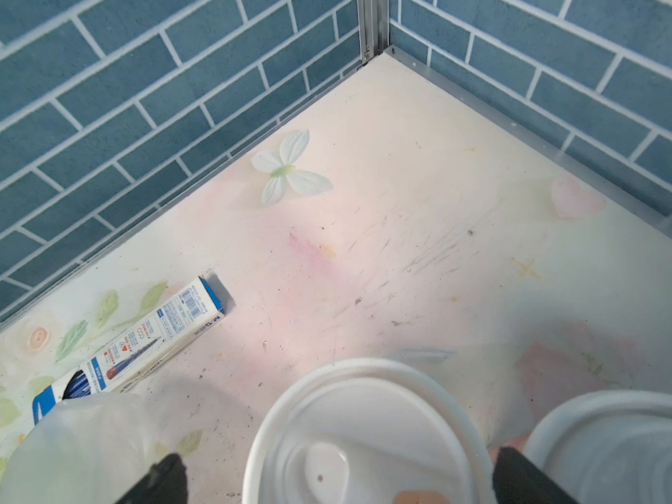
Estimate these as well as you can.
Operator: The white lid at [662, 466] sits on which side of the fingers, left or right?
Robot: With respect to the fingers, the white lid at [662, 466] is located on the right.
